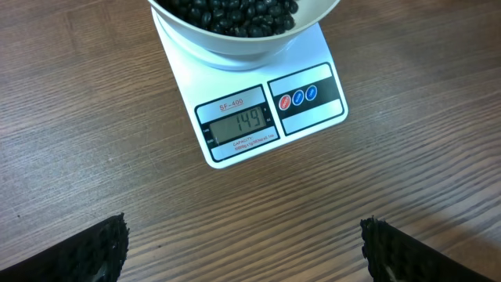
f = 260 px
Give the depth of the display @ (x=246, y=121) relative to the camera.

24.0 cm.

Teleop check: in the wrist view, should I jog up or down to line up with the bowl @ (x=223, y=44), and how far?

5.6 cm up.

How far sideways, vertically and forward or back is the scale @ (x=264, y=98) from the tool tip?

1.4 cm right, 0.3 cm up, 16.5 cm forward.

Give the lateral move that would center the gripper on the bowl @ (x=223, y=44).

1.8 cm left.

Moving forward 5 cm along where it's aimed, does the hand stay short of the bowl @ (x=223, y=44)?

Yes.

